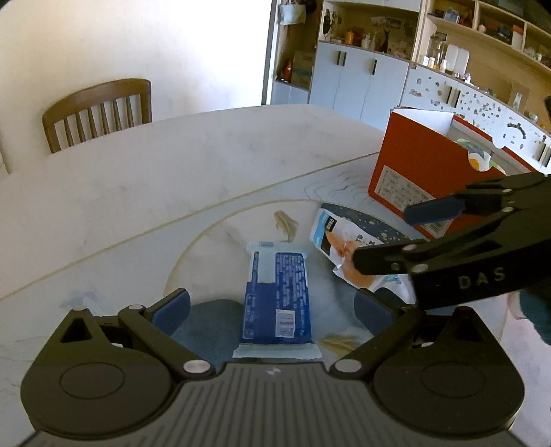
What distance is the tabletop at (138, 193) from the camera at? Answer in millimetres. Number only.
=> 259
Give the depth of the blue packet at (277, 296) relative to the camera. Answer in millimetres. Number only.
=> 165
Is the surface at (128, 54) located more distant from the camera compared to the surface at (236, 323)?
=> yes
